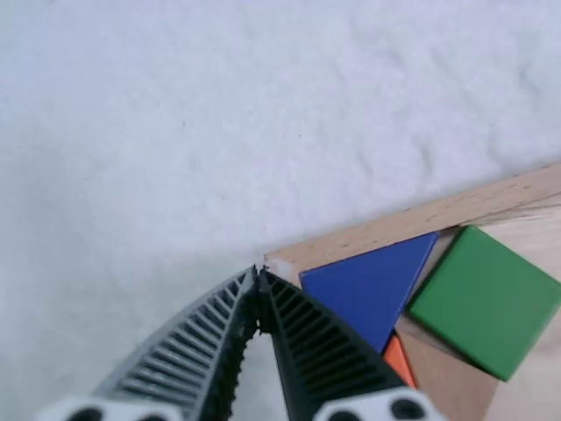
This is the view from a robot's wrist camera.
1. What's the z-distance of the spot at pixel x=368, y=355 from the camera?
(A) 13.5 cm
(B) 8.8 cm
(B) 8.8 cm
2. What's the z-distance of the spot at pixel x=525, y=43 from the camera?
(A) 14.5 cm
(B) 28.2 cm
(A) 14.5 cm
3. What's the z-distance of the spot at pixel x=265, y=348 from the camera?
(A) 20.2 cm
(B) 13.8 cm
(B) 13.8 cm
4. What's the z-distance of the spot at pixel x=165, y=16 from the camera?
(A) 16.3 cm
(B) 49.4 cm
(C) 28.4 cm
(A) 16.3 cm
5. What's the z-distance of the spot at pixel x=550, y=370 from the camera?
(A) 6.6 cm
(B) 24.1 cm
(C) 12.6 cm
(C) 12.6 cm
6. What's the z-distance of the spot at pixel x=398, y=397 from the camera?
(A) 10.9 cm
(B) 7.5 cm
(B) 7.5 cm
